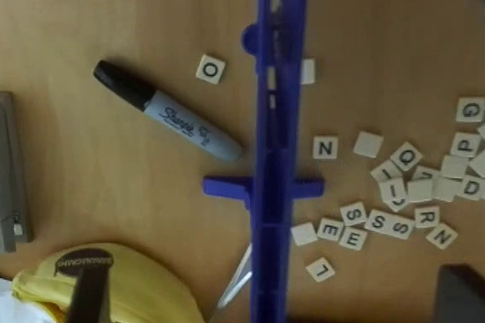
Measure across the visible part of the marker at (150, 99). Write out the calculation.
Physical span ≈ 13.7 cm
Edge pixels: (97, 64), (239, 159)
Apparent span = √((239 - 97)² + (159 - 64)²) = 171 px
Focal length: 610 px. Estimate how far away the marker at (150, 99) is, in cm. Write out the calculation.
Depth = focal length × physical span / apparent span = 610 × 13.7 / 171 = 48.9 cm
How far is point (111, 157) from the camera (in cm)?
52.5
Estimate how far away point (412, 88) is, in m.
0.47
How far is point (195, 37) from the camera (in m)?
0.47
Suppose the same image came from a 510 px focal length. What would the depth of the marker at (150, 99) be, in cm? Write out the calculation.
Depth = focal length × physical span / apparent span = 510 × 13.7 / 171 = 40.9 cm
